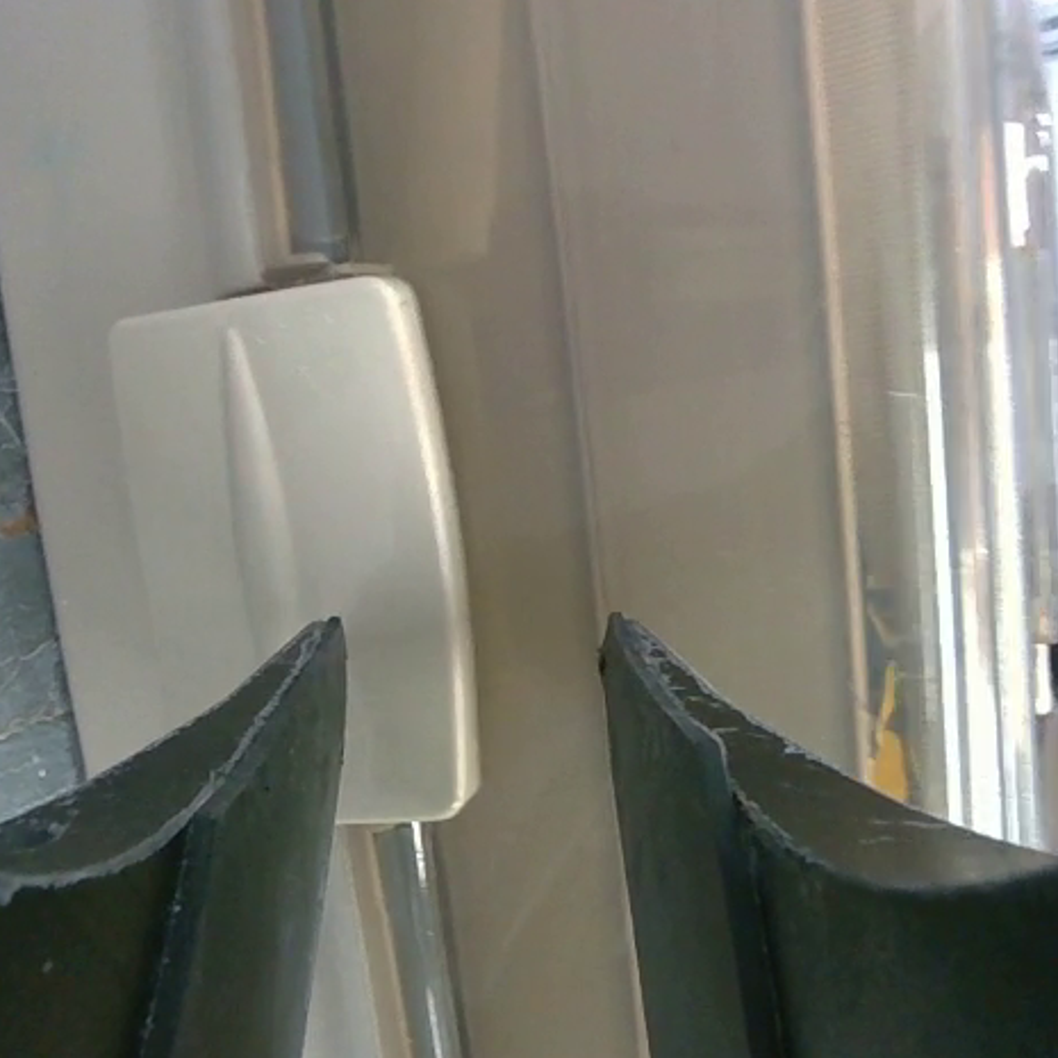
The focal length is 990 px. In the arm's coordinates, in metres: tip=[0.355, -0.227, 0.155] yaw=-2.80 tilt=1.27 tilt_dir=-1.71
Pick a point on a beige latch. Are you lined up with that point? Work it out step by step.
Beige latch: pixel (294, 510)
Spot straight below the gripper: (392, 647)
Error right in the image ≈ -0.008 m
Error up in the image ≈ 0.022 m
Image right, in the arm's axes = (cos(yaw), sin(yaw)) = (cos(-2.80), sin(-2.80)) = (-0.942, -0.335)
Image up, in the arm's axes = (-sin(yaw), cos(yaw)) = (0.335, -0.942)
Move = error right · image right + error up · image up = -0.008 · (-0.942, -0.335) + 0.022 · (0.335, -0.942) = (0.015, -0.018) m
Goal = tip + move = (0.355, -0.227) + (0.015, -0.018) = (0.370, -0.245) m
Length of the move = √(0.015² + (-0.018)²) = 0.023 m
Lined up (within 0.02 m)? 0.023 ≥ 0.02, so no
